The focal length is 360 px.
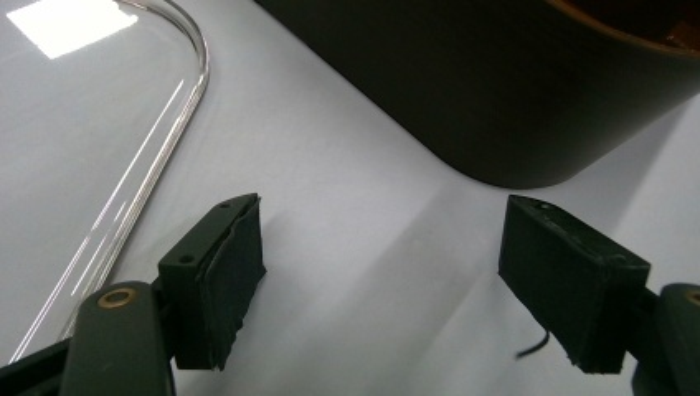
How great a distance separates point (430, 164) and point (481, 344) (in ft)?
0.20

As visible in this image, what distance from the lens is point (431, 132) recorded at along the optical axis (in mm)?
124

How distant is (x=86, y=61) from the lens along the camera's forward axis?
12.5 centimetres

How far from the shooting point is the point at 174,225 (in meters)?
0.11

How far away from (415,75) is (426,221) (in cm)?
4.7

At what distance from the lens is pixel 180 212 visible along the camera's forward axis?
0.354 ft

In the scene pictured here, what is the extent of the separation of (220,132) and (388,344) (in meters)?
0.09

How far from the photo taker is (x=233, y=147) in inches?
4.71

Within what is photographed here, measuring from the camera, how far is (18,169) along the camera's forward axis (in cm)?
10.6

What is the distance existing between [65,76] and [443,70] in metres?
0.13

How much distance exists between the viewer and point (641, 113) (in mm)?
90

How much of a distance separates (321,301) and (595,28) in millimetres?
91

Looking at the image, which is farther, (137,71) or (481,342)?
(137,71)

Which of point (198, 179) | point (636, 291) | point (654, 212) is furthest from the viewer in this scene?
point (654, 212)

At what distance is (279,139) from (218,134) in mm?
20

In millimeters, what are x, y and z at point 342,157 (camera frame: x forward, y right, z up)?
(125, -3, 14)

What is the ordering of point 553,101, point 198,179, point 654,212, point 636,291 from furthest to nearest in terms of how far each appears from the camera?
point 654,212 > point 198,179 > point 553,101 > point 636,291

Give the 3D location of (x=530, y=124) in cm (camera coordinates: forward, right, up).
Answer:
(9.8, 4.9, 2.0)

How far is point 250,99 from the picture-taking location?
12.9 centimetres

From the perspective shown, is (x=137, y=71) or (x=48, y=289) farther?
(x=137, y=71)

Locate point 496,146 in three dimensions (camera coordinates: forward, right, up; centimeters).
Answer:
(11.0, 4.5, 1.6)

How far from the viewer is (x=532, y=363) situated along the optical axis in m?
0.10

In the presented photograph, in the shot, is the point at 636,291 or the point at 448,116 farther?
the point at 448,116
